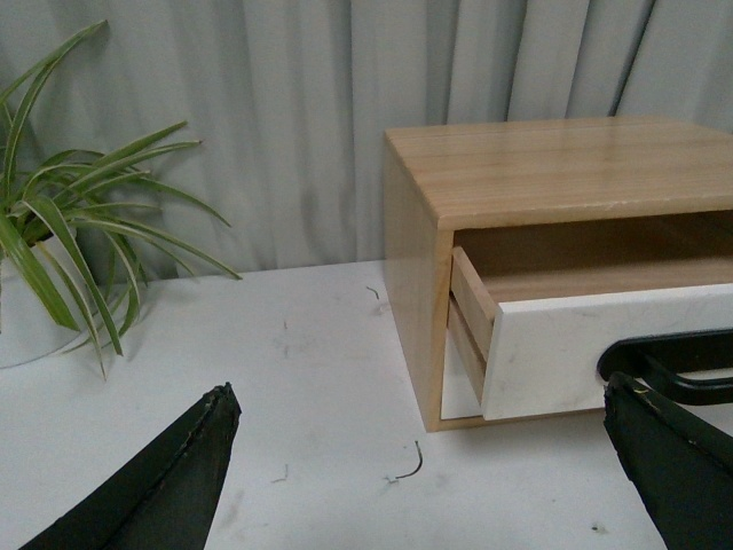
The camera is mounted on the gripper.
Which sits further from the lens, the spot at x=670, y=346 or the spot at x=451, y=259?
spot at x=451, y=259

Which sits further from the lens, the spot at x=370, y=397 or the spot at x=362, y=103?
spot at x=362, y=103

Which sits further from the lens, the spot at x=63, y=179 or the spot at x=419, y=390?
spot at x=63, y=179

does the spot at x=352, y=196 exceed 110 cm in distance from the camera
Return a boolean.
false

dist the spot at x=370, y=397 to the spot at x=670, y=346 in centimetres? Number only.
26.7

